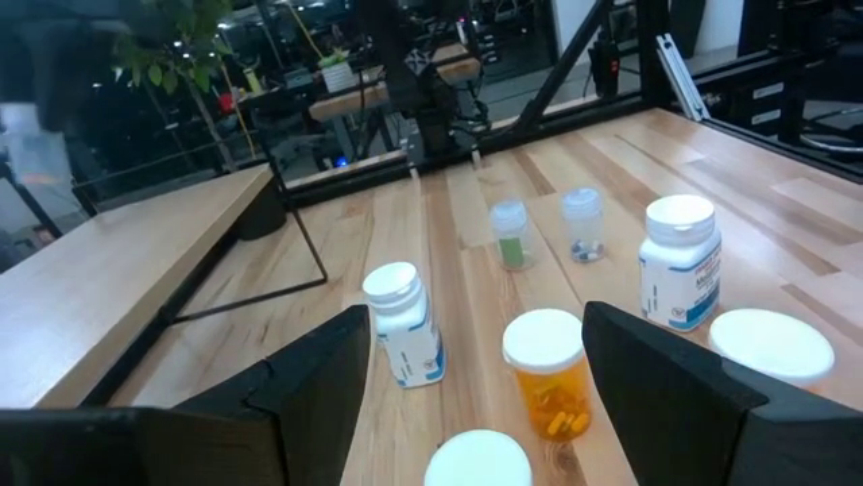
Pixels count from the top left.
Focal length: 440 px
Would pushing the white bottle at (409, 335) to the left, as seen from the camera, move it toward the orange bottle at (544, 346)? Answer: No.
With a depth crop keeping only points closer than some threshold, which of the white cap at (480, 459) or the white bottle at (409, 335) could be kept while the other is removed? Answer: The white cap.
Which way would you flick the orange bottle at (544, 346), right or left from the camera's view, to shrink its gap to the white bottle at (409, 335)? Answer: Left.
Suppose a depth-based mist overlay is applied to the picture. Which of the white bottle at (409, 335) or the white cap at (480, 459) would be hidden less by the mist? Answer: The white cap.
